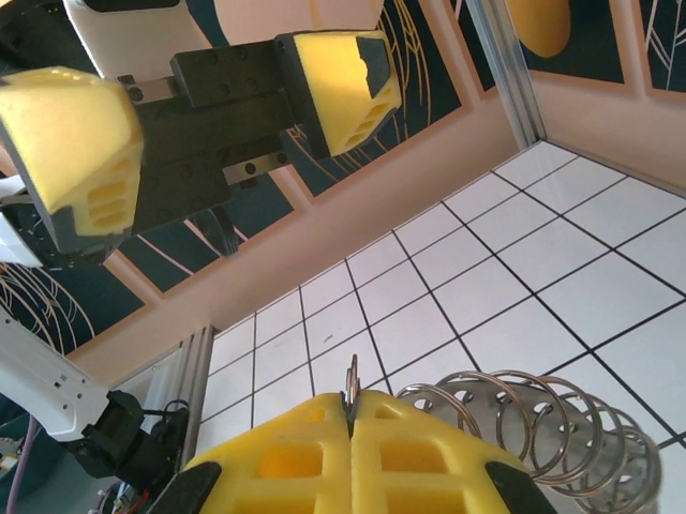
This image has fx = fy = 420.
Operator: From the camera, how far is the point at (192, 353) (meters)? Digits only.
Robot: 0.810
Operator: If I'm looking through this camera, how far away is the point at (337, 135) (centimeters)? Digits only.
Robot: 20.2
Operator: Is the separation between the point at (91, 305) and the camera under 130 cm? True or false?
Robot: True.
